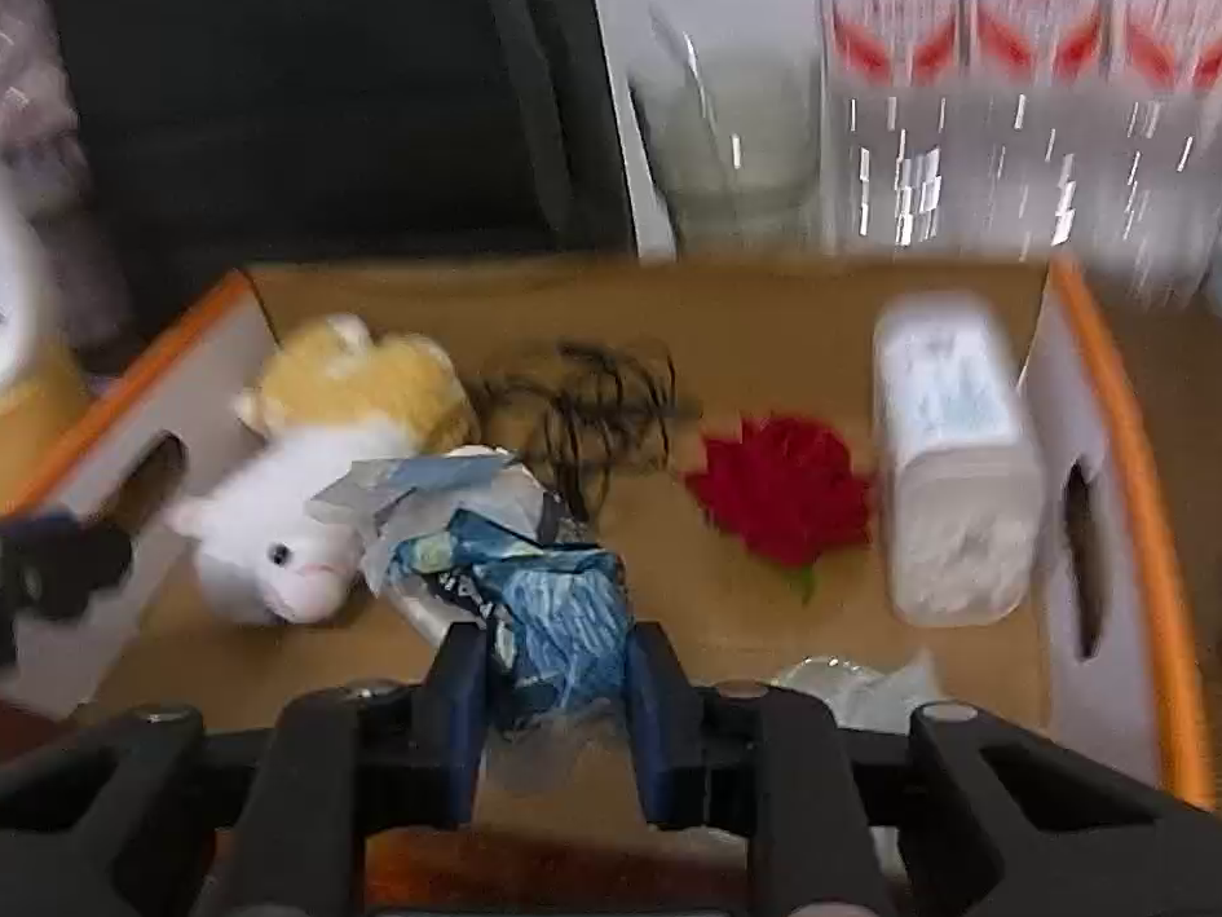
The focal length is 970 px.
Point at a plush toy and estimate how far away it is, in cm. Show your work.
Position in the image: (334, 400)
Opposite edges: (209, 609), (414, 336)
Span in pixels = √((414 − 209)² + (609 − 336)²) = 341 px
Real span ≈ 11.9 cm
Distance from the camera = focal length × real span ÷ span in pixels = 970 × 11.9 ÷ 341 = 33.9 cm
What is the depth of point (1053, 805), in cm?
7.4
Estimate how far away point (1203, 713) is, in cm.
21.7
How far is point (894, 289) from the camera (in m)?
0.314
